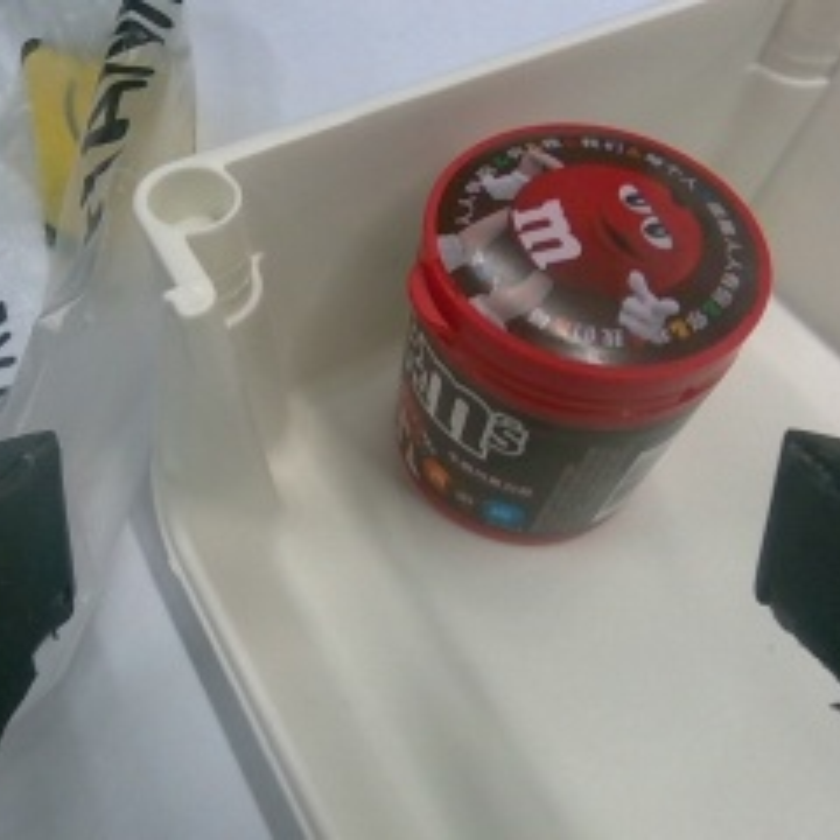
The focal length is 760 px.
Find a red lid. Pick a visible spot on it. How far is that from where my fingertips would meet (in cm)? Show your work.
Where the fingertips would meet: at (408, 463), depth ≈ 11.2 cm
Red lid: at (593, 271), depth ≈ 13.4 cm
Forward = object depth - fingertip depth = 13.4 - 11.2 = 2.2 cm
Right of the fingertips ≈ 3.4 cm
Down from the fingertips ≈ -3.3 cm
Straight-line distance = √(forward² + right² + down²) = √(2.2² + 3.4² + (-3.3)²) = 5.2 cm
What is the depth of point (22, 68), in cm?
26.8
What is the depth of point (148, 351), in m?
0.18
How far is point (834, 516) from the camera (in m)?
0.08
